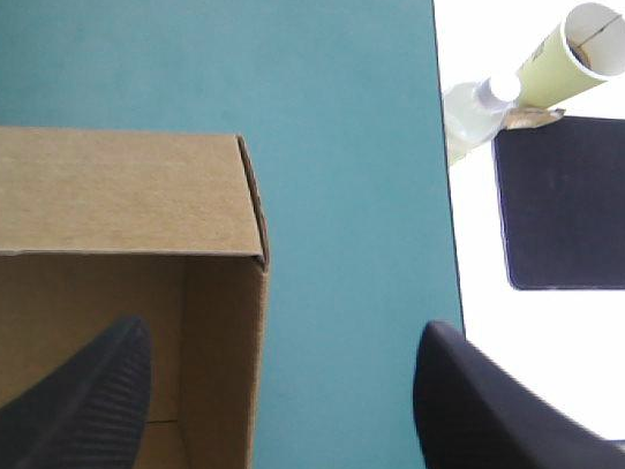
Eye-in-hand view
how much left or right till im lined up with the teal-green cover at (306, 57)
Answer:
right: 1.8 centimetres
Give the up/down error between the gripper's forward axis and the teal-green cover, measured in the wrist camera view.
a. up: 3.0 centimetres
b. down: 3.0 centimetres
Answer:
a.
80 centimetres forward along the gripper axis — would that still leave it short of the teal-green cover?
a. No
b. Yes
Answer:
a.
